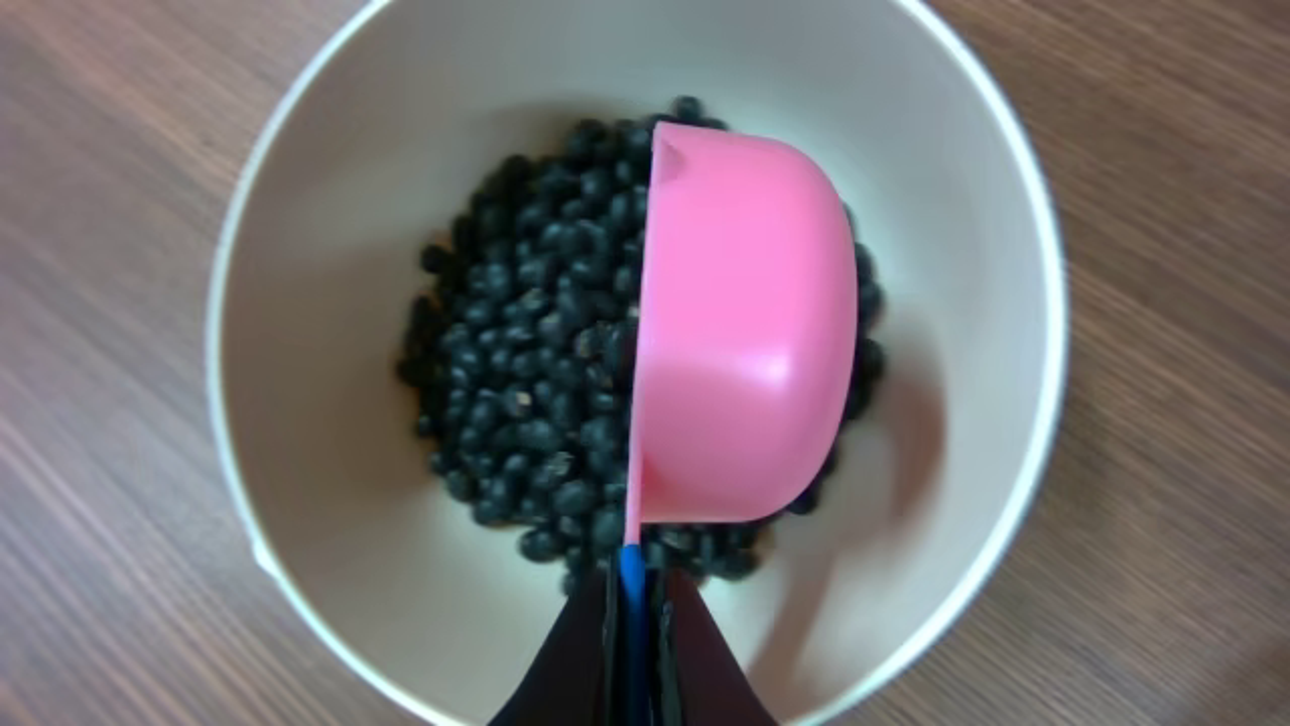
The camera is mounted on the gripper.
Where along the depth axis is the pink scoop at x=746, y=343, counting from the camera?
Looks like 9.1cm.
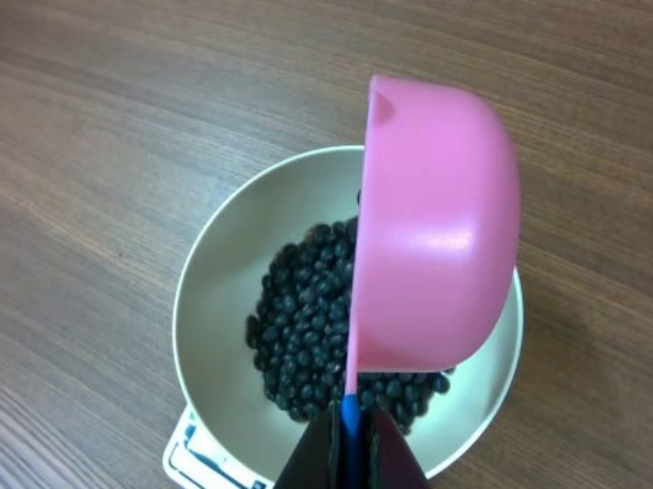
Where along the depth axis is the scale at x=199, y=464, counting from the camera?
Looks like 29.9cm.
